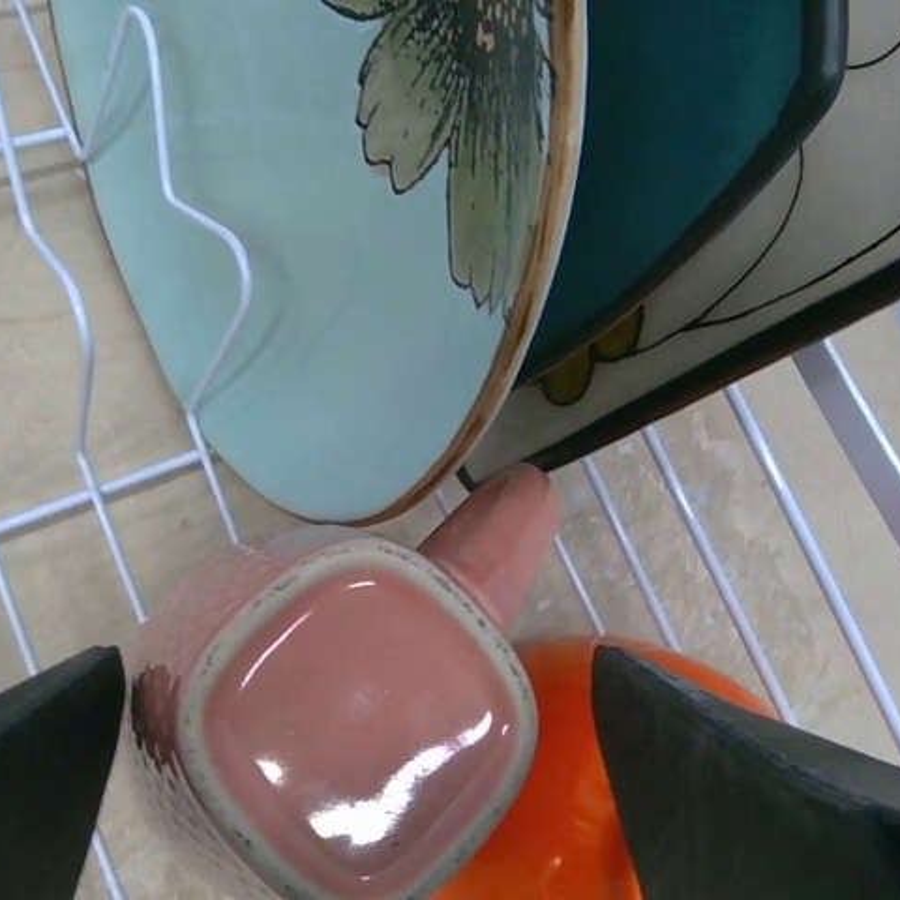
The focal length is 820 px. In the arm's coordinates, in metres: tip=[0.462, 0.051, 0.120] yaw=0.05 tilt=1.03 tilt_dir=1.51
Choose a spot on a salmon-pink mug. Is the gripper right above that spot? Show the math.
Salmon-pink mug: at (334, 704)
Where the gripper would land: (356, 660)
Gap right in the picture ≈ -0.008 m
Gap up in the picture ≈ -0.008 m
Picture right, in the arm's axes = (cos(yaw), sin(yaw)) = (cos(0.05), sin(0.05)) = (0.999, 0.050)
Picture up, in the arm's axes = (-sin(yaw), cos(yaw)) = (-0.050, 0.999)
Move = gap right × picture right + gap up × picture up = -0.008 × (0.999, 0.050) + (-0.008) × (-0.050, 0.999) = (-0.008, -0.008) m
Goal = tip + move = (0.462, 0.051) + (-0.008, -0.008) = (0.454, 0.043) m
Distance to move = √((-0.008)² + (-0.008)²) = 0.011 m
Lined up (within 0.02 m)? 0.011 < 0.02, so yes
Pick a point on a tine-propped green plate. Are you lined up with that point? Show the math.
Tine-propped green plate: at (374, 117)
Where the gripper would land: (356, 660)
Gap right in the picture ≈ 0.000 m
Gap up in the picture ≈ 0.096 m
Picture right, in the arm's axes = (cos(yaw), sin(yaw)) = (cos(0.05), sin(0.05)) = (0.999, 0.050)
Picture up, in the arm's axes = (-sin(yaw), cos(yaw)) = (-0.050, 0.999)
Move = gap right × picture right + gap up × picture up = 0.000 × (0.999, 0.050) + 0.096 × (-0.050, 0.999) = (-0.005, 0.096) m
Goal = tip + move = (0.462, 0.051) + (-0.005, 0.096) = (0.457, 0.147) m
Distance to move = √((-0.005)² + 0.096²) = 0.096 m
Lined up (within 0.02 m)? 0.096 ≥ 0.02, so no
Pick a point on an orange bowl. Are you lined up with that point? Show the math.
Orange bowl: at (550, 857)
Where the gripper would land: (356, 660)
Gap right in the picture ≈ 0.050 m
Gap up in the picture ≈ -0.041 m
Picture right, in the arm's axes = (cos(yaw), sin(yaw)) = (cos(0.05), sin(0.05)) = (0.999, 0.050)
Picture up, in the arm's axes = (-sin(yaw), cos(yaw)) = (-0.050, 0.999)
Move = gap right × picture right + gap up × picture up = 0.050 × (0.999, 0.050) + (-0.041) × (-0.050, 0.999) = (0.052, -0.038) m
Goal = tip + move = (0.462, 0.051) + (0.052, -0.038) = (0.514, 0.013) m
Distance to move = √(0.052² + (-0.038)²) = 0.064 m
Lined up (within 0.02 m)? 0.064 ≥ 0.02, so no
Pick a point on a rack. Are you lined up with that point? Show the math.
Rack: at (610, 529)
Where the gripper would land: (356, 660)
Gap right in the picture ≈ 0.109 m
Gap up in the picture ≈ 0.049 m
Picture right, in the arm's axes = (cos(yaw), sin(yaw)) = (cos(0.05), sin(0.05)) = (0.999, 0.050)
Picture up, in the arm's axes = (-sin(yaw), cos(yaw)) = (-0.050, 0.999)
Move = gap right × picture right + gap up × picture up = 0.109 × (0.999, 0.050) + 0.049 × (-0.050, 0.999) = (0.106, 0.054) m
Goal = tip + move = (0.462, 0.051) + (0.106, 0.054) = (0.568, 0.105) m
Distance to move = √(0.106² + 0.054²) = 0.119 m
Lined up (within 0.02 m)? 0.119 ≥ 0.02, so no
